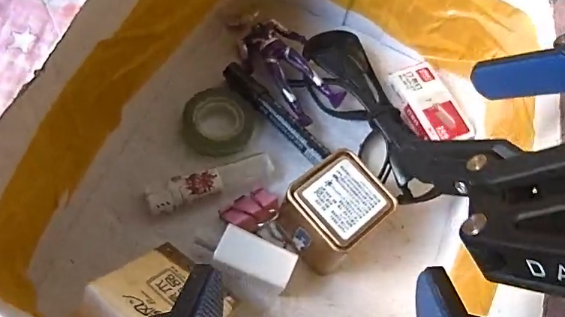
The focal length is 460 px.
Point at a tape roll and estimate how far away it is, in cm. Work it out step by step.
Location: (215, 121)
Edges: (182, 121), (254, 121)
Apparent size = 254 - 182 = 72 px
Physical size: about 4.7 cm
Distance = focal length * physical size / apparent size = 460 * 4.7 / 72 = 30.0 cm
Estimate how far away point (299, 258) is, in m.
0.261
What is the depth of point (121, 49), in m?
0.239
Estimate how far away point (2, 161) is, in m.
0.178
